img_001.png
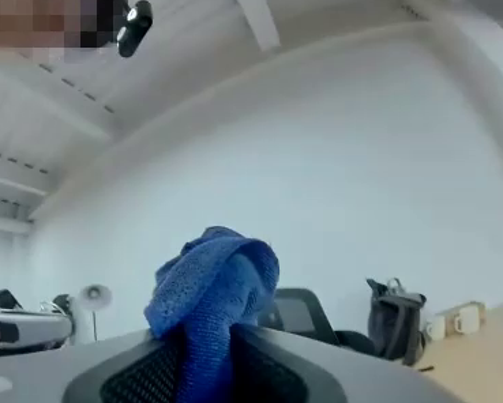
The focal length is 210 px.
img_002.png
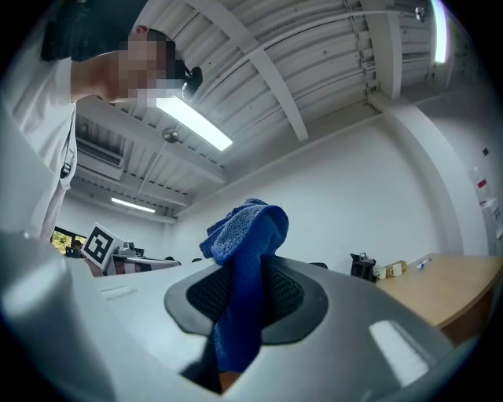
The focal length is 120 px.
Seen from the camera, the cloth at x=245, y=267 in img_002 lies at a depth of 8.8 centimeters.
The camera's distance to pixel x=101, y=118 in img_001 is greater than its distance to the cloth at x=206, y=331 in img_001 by 136.1 centimeters.
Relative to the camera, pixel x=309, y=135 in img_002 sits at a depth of 140.3 centimeters.
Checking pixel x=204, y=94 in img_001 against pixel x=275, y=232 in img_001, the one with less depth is pixel x=275, y=232 in img_001.
